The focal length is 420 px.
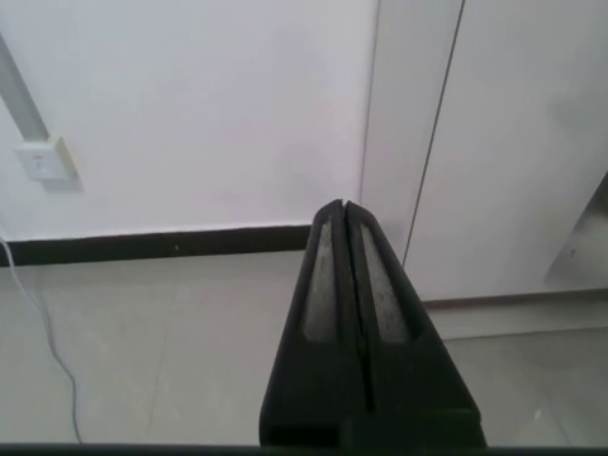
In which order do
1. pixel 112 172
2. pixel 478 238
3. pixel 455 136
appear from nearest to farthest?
pixel 455 136 < pixel 478 238 < pixel 112 172

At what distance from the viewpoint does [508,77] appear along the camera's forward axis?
1.181 ft

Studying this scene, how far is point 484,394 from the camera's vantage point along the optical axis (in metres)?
0.603

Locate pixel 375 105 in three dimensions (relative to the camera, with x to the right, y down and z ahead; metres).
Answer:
(0.098, -0.168, 0.565)

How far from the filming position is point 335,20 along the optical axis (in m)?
0.535

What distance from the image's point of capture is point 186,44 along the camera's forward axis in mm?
539

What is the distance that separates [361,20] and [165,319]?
540mm

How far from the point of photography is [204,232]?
73.2 centimetres

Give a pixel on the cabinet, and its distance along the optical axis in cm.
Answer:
(514,151), 41.4 cm

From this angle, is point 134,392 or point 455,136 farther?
point 134,392

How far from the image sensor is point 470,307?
676 millimetres

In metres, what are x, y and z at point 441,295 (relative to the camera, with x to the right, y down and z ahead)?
(0.193, 0.095, 0.575)

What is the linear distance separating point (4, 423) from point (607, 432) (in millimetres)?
846

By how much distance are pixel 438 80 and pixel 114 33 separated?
16.13 inches

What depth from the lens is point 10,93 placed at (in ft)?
1.777

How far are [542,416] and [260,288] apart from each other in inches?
18.79

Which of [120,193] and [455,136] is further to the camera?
[120,193]

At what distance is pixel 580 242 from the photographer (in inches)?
25.24
